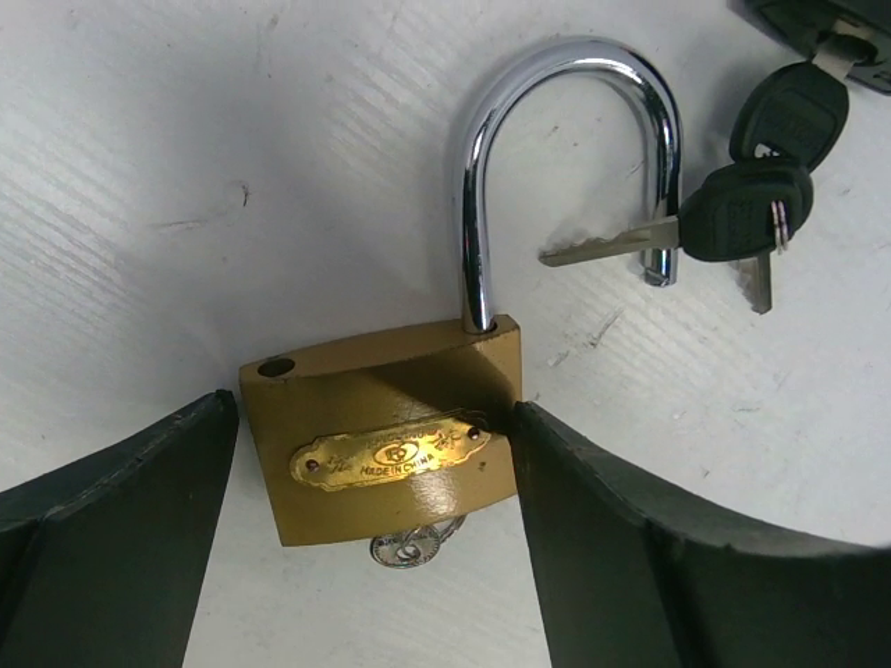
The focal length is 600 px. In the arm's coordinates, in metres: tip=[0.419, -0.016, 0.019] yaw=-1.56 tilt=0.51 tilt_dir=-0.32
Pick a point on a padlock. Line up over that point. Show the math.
Padlock: pixel (379, 407)
Spot straight below the gripper: (369, 409)
Error right in the picture ~ 0.001 m
Error up in the picture ~ 0.005 m
Picture right, in the arm's axes = (cos(yaw), sin(yaw)) = (cos(-1.56), sin(-1.56)) = (0.011, -1.000)
Picture up, in the arm's axes = (-sin(yaw), cos(yaw)) = (1.000, 0.011)
Move = error right * picture right + error up * picture up = 0.001 * (0.011, -1.000) + 0.005 * (1.000, 0.011) = (0.005, -0.001) m
New position = tip + move = (0.419, -0.016) + (0.005, -0.001) = (0.424, -0.017) m
Length of the move = sqrt(0.005**2 + (-0.001)**2) = 0.005 m
Lined up before moving (within 0.02 m)? 0.005 < 0.02, so yes
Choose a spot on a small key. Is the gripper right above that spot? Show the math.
Small key: pixel (748, 209)
Spot straight below the gripper: (369, 409)
Error right in the picture ~ 0.080 m
Error up in the picture ~ 0.051 m
Picture right, in the arm's axes = (cos(yaw), sin(yaw)) = (cos(-1.56), sin(-1.56)) = (0.011, -1.000)
Picture up, in the arm's axes = (-sin(yaw), cos(yaw)) = (1.000, 0.011)
Move = error right * picture right + error up * picture up = 0.080 * (0.011, -1.000) + 0.051 * (1.000, 0.011) = (0.052, -0.079) m
New position = tip + move = (0.419, -0.016) + (0.052, -0.079) = (0.471, -0.095) m
Length of the move = sqrt(0.052**2 + (-0.079)**2) = 0.095 m
Lined up (within 0.02 m)? 0.095 >= 0.02, so no
